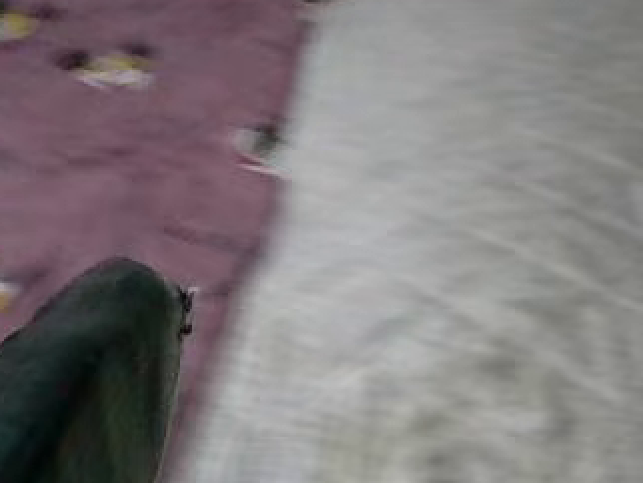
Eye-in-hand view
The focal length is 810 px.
1. Quick one: the point at (312, 32) or the point at (216, 422), which is farther out from the camera? Answer in JSON.
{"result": "point at (312, 32)"}
2. From the camera's point of view, which is nearer: the point at (232, 296) or the point at (550, 350)? Answer in JSON.
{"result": "point at (550, 350)"}
3. Not the pixel distance, the real one: how far is the point at (460, 96) from the point at (550, 350)? I need it in cm. Answer in JSON.
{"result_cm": 45.3}
4. So which is further, the point at (560, 64) or the point at (420, 470)? Answer in JSON.
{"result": "point at (560, 64)"}
5. I'd like to know the distance between the point at (312, 32) and the point at (232, 296). I need it in cm. Answer in JSON.
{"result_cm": 61.2}
6. How far off is the point at (460, 96) from whoever took this picture? I need it in cm. Answer in JSON.
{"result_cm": 100.8}
7. Compute the norm of the vector from the point at (560, 64) to the point at (420, 470). I need it in cm. Answer in JSON.
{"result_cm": 66.6}
